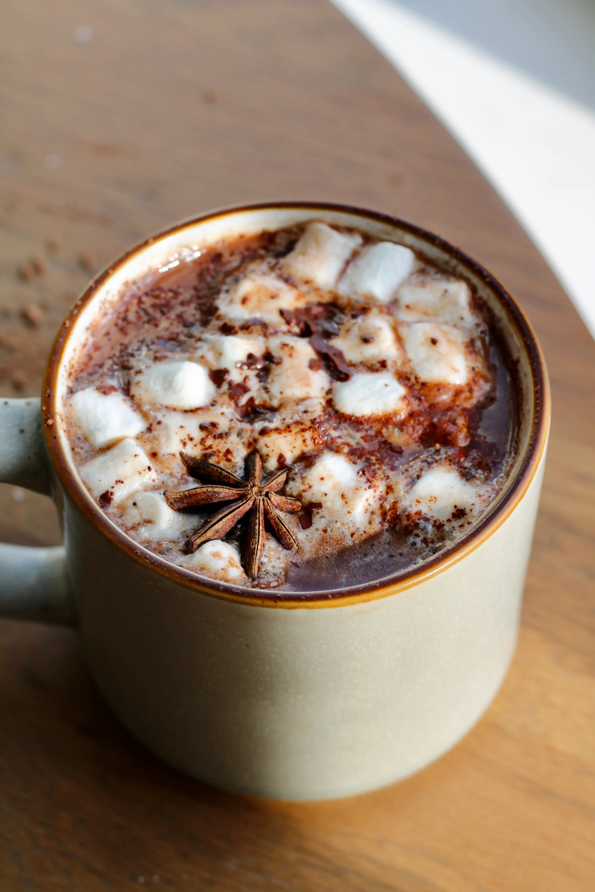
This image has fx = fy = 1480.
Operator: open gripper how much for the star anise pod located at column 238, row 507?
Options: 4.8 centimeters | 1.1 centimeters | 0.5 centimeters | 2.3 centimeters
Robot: 2.3 centimeters
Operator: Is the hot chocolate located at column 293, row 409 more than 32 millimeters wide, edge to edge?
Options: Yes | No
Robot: Yes
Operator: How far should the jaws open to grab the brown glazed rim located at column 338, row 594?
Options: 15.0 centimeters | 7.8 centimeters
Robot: 7.8 centimeters
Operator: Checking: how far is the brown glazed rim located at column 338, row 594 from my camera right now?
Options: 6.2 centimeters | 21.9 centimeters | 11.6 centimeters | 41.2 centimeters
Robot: 21.9 centimeters
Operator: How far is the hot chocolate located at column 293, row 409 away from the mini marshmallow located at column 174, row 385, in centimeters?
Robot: 2.1 centimeters
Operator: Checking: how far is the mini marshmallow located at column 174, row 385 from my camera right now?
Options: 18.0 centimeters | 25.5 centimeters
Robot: 25.5 centimeters
